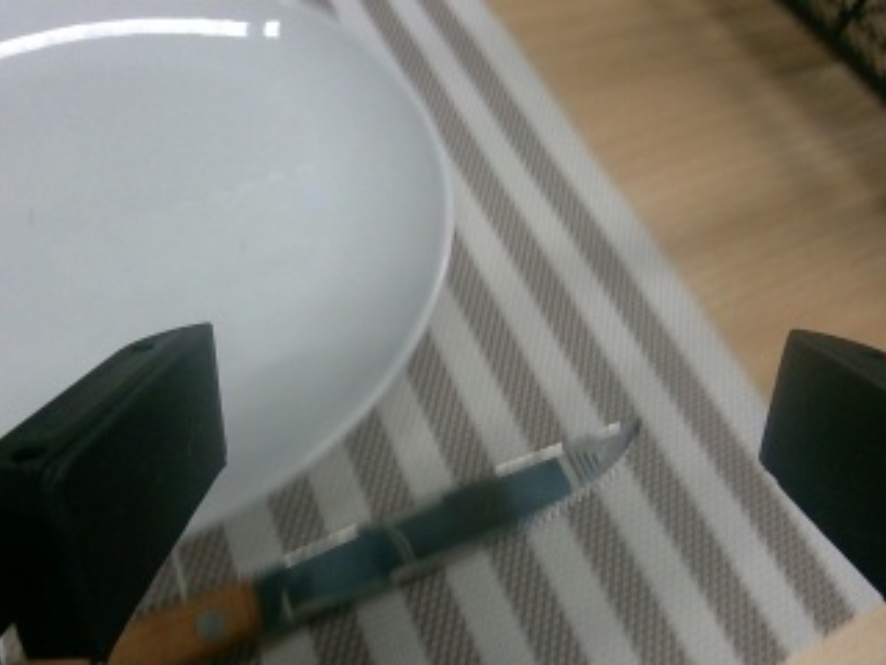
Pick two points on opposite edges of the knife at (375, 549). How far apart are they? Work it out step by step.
True size ≈ 1.5 cm
Endpoints: (366, 526), (392, 587)
Size in the image = √((392 − 366)² + (587 − 526)²) = 66 px
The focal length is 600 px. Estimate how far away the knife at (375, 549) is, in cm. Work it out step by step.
Depth = focal length × true size / size in the image = 600 × 1.5 / 66 = 13.6 cm
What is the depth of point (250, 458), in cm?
14.0
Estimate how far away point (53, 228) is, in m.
0.177
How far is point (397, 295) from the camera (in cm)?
16.5
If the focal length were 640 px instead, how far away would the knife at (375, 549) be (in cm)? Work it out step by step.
Depth = focal length × true size / size in the image = 640 × 1.5 / 66 = 14.5 cm
